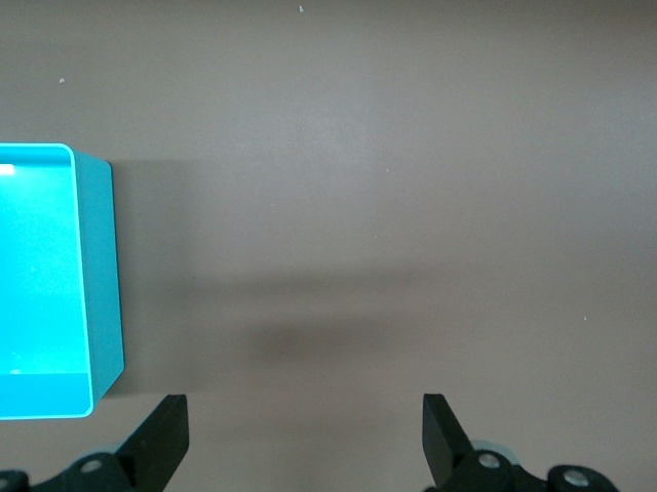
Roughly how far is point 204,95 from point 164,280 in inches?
9.91

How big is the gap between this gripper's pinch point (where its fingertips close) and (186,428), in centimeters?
4.7

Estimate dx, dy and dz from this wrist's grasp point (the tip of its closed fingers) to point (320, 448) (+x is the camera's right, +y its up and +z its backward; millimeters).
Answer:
(-6, -237, -433)

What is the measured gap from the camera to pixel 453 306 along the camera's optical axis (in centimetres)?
57.2

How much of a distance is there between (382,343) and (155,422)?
474 mm

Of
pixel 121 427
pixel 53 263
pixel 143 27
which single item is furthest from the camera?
pixel 121 427

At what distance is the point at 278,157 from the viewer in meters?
0.526

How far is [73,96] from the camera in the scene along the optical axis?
0.501 meters

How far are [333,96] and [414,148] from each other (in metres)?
0.127

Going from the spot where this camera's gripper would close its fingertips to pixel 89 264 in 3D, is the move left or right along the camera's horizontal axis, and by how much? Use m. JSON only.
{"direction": "left", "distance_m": 0.272}

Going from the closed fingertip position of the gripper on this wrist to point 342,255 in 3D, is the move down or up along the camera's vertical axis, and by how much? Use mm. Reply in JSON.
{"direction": "up", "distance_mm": 55}

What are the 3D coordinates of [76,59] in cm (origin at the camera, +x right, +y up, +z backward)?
(-32.0, 23.9, -49.4)

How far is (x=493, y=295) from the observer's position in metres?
0.573

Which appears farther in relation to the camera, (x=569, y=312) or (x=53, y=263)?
(x=569, y=312)

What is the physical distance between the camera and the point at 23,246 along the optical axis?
0.524 m

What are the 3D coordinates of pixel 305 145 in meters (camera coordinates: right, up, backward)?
(-0.035, 0.139, -0.526)

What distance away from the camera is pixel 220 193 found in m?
0.530

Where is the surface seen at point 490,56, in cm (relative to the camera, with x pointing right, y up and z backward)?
(20.9, 25.5, -52.0)

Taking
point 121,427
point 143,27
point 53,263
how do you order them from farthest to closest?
point 121,427
point 53,263
point 143,27

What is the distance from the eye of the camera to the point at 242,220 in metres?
0.537

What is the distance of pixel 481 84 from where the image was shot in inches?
20.66

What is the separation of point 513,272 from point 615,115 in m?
0.253

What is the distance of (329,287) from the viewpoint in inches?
21.98

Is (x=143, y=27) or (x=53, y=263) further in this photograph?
(x=53, y=263)

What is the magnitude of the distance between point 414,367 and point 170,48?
54.3cm

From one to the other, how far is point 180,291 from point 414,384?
1.192ft

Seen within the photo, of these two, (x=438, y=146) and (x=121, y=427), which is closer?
(x=438, y=146)
